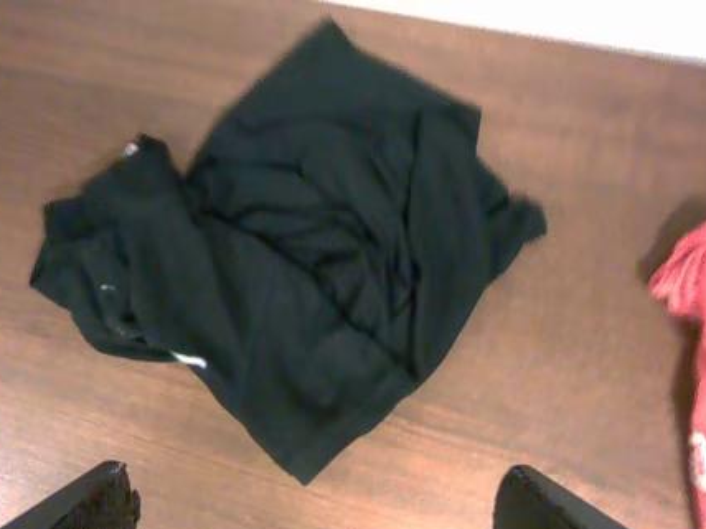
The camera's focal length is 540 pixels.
- how far r the fingers from the black cloth located at (294, 264)
Round it. Tell me briefly.
- It's 39 cm.
